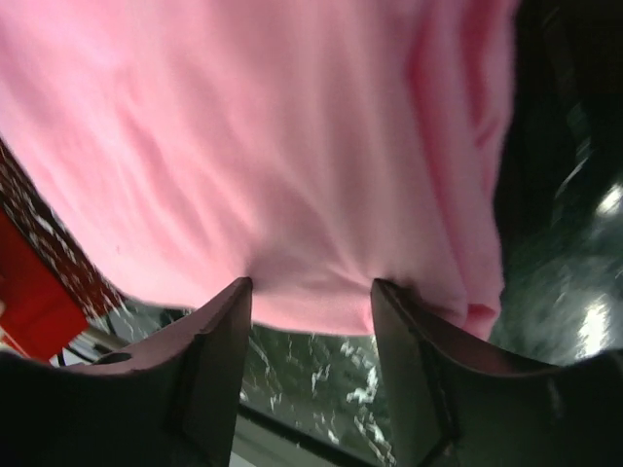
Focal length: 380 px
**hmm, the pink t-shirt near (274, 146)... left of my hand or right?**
left

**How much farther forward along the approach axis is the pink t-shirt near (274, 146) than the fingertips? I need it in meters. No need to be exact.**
0.02 meters

